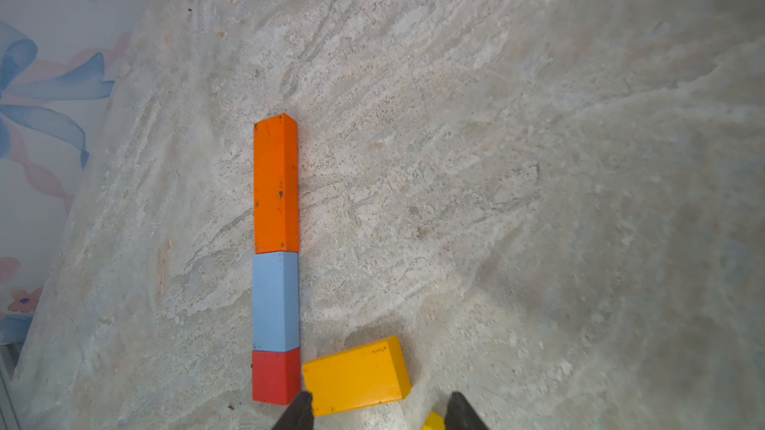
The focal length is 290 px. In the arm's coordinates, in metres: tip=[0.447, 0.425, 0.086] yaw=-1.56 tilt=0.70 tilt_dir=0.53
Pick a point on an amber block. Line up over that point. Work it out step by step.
Amber block: pixel (357, 377)
Spot straight below the gripper: (431, 359)
Offset right in the picture ≈ -0.039 m
Offset up in the picture ≈ -0.010 m
Picture right, in the arm's axes = (cos(yaw), sin(yaw)) = (cos(-1.56), sin(-1.56)) = (0.011, -1.000)
Picture up, in the arm's axes = (-sin(yaw), cos(yaw)) = (1.000, 0.011)
Move = offset right × picture right + offset up × picture up = -0.039 × (0.011, -1.000) + (-0.010) × (1.000, 0.011) = (-0.010, 0.039) m
New position = tip + move = (0.447, 0.425) + (-0.010, 0.039) = (0.437, 0.464) m
Length of the move = √((-0.010)² + 0.039²) = 0.040 m
Lined up already (within 0.02 m)? 0.040 ≥ 0.02, so no
